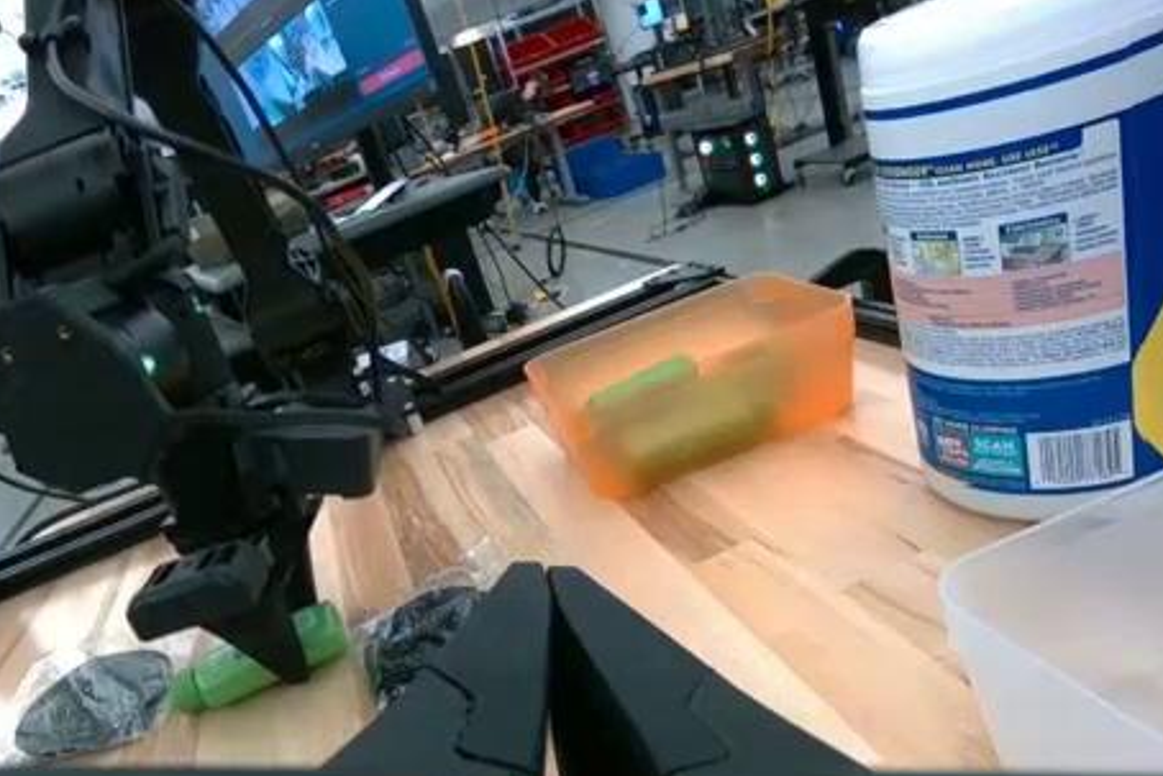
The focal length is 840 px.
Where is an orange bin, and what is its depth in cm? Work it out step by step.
Pixel: (718, 375)
Edges: (556, 436), (852, 322)
Apparent size = sqrt((852 - 556)^2 + (436 - 322)^2) = 317 px
Real size ≈ 18.1 cm
Distance from the camera = focal length * real size / apparent size = 840 * 18.1 / 317 = 48.0 cm
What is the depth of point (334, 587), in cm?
53.5
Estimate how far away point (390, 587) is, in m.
0.51
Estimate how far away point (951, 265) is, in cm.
32.5
